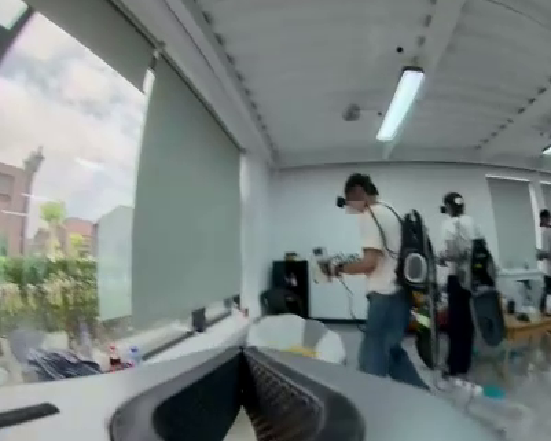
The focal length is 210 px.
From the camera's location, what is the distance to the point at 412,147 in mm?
3304

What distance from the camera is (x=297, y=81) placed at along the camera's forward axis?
2.111m

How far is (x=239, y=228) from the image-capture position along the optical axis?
8.527 feet

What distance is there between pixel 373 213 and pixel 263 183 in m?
2.290

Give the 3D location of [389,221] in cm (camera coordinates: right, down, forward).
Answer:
(64.8, -0.3, 113.3)

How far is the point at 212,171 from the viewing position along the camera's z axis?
6.507ft

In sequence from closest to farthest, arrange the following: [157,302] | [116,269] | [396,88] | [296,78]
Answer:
[116,269]
[157,302]
[396,88]
[296,78]

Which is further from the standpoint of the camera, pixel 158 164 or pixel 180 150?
pixel 180 150

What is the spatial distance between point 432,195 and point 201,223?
12.266 feet

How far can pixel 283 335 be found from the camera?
1872 mm

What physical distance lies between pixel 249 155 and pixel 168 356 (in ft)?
8.511

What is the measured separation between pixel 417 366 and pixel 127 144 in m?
3.019

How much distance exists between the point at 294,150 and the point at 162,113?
260.1cm

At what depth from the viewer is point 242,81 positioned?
81.44 inches

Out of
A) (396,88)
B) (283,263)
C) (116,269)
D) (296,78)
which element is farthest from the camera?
(283,263)

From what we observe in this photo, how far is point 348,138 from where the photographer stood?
3194 millimetres

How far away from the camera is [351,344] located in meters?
2.361

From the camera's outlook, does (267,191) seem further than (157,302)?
Yes

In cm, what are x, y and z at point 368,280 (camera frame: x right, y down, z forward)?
(56.6, 34.8, 117.6)

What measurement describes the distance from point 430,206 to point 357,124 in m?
1.882

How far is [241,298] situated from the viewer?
8.187 feet

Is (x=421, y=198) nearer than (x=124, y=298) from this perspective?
No

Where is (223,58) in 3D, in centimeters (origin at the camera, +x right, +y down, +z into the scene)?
(-42.6, -151.5, 165.0)
